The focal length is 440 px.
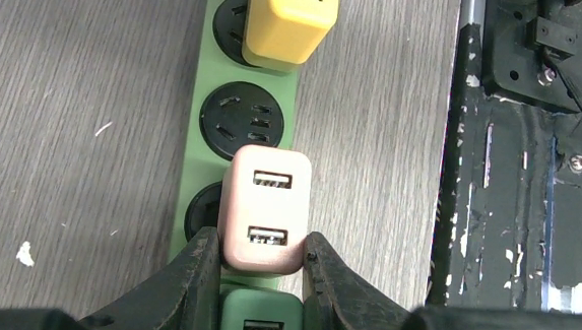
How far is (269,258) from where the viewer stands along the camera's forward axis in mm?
131

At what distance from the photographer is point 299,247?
135 mm

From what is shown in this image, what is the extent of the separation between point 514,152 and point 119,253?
0.733 feet

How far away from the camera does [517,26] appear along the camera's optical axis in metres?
0.274

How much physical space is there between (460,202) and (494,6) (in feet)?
0.408

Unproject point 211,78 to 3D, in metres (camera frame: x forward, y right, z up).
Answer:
(0.191, -0.035, 0.037)

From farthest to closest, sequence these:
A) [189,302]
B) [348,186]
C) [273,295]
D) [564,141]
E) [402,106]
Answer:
[564,141] > [402,106] > [348,186] > [273,295] > [189,302]

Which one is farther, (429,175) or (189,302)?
(429,175)

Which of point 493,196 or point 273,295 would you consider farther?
point 493,196

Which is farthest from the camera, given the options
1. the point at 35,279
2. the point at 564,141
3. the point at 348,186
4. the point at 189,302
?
the point at 564,141

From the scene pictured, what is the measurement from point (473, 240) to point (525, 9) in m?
0.147

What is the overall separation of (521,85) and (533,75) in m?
0.012

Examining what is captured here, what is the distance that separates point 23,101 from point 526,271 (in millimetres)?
271

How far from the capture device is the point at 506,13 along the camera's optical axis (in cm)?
27.5

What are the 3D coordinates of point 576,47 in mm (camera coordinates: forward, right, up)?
(279, 173, 71)

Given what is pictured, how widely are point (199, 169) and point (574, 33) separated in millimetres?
247

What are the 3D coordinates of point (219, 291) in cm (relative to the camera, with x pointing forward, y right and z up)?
(13.6, -2.3, -4.0)

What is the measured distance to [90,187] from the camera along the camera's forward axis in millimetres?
193

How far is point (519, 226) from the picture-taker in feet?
0.824

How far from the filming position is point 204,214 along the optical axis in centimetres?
17.3

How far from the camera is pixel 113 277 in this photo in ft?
0.613

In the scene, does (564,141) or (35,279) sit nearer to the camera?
(35,279)

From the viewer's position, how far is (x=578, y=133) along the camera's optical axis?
27.3 cm
